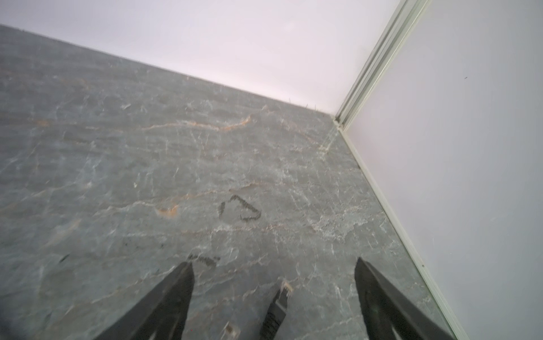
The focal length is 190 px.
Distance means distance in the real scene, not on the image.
Question: How far off is the spot at pixel column 347, row 323 from the spot at pixel column 187, row 176?
Answer: roughly 22.3 centimeters

Question: Distance of the spot at pixel column 180, row 49 from the lens?
Answer: Around 39.3 centimeters.

Question: Compute the depth of the spot at pixel column 122, row 254 in camera coordinates.
Answer: It's 16.1 centimeters away.

Question: What's the length of the vector from the spot at pixel column 122, row 254 to the spot at pixel column 209, row 67?
Answer: approx 37.4 centimeters

Question: In terms of distance from the camera, does the spot at pixel column 347, row 323 exceed the spot at pixel column 412, row 36? (Y/N)
Answer: N.

Question: How far is the spot at pixel column 180, row 49 to the spot at pixel column 351, row 124?
Answer: roughly 43.0 centimeters

Question: Relative to the camera, is the spot at pixel column 351, row 124 farther off than the spot at pixel column 187, row 176? (Y/N)
Answer: Y.

Question: Has the spot at pixel column 209, row 67 got more than 85 centimeters of space between it and the camera? (Y/N)
Answer: N.

